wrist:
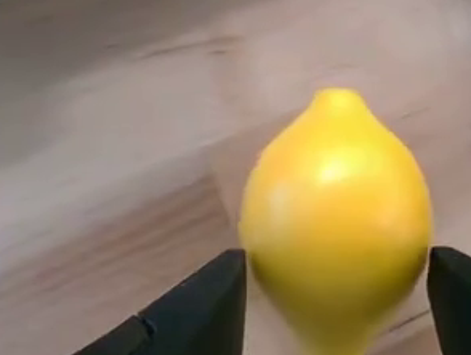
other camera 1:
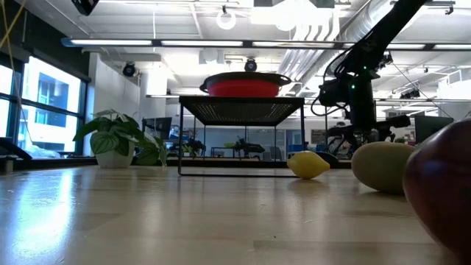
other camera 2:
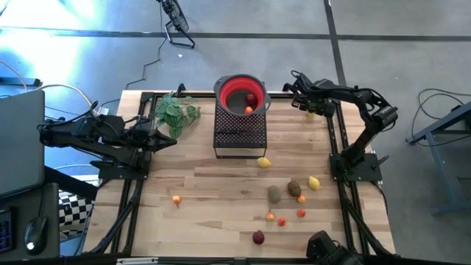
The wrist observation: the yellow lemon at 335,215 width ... 1.8 inches
